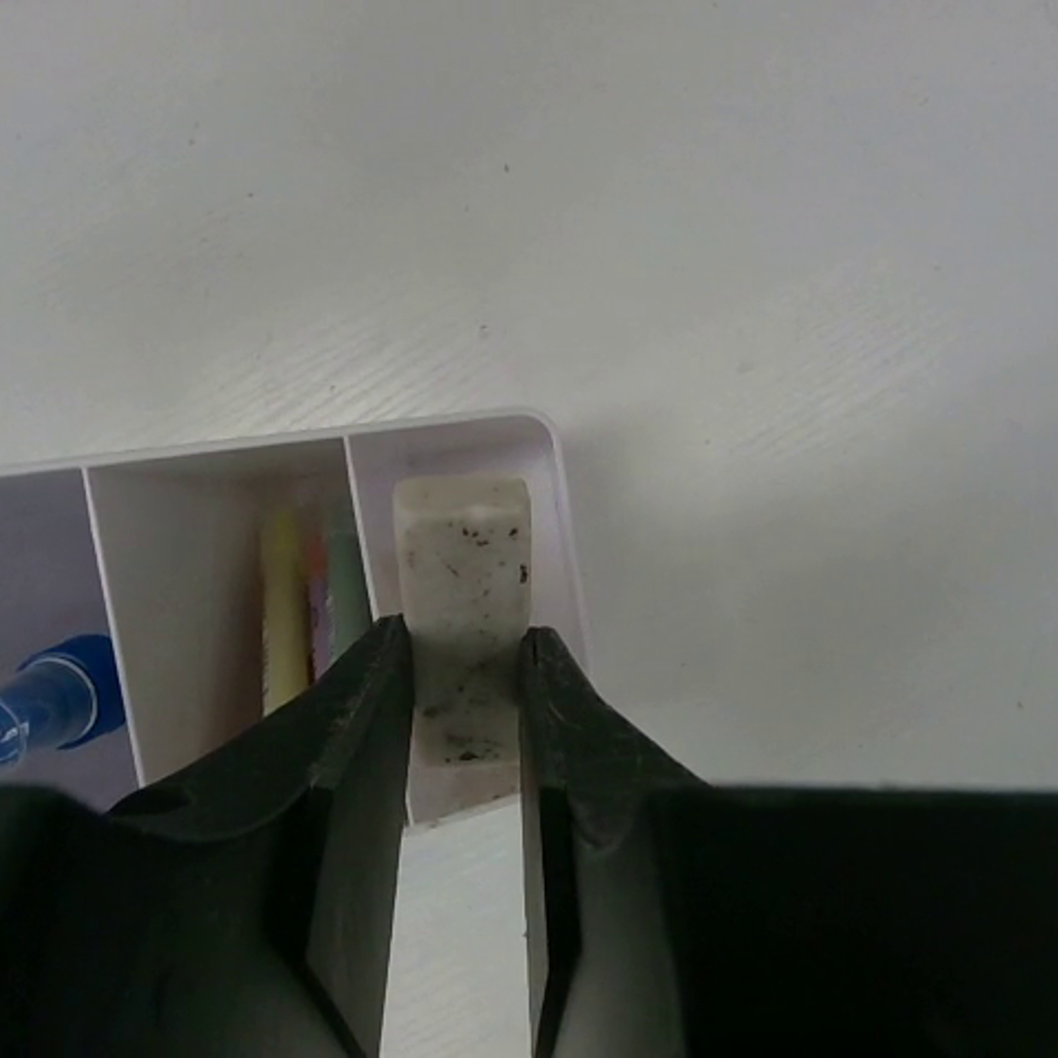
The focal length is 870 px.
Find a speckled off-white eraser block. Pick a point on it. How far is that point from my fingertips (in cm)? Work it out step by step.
Where the fingertips would meet: at (463, 641), depth ≈ 14.9 cm
Speckled off-white eraser block: at (463, 578), depth ≈ 13.7 cm
Forward = object depth − fingertip depth = 13.7 − 14.9 = -1.2 cm
Right of the fingertips ≈ 0.0 cm
Down from the fingertips ≈ -1.1 cm
Distance = √(forward² + right² + down²) = √((-1.2)² + 0.0² + (-1.1)²) = 1.6 cm
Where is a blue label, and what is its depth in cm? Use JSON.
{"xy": [31, 702], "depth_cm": 16.7}
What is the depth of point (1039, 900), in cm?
3.1
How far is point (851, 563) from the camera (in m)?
0.277
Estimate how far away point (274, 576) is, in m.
0.243
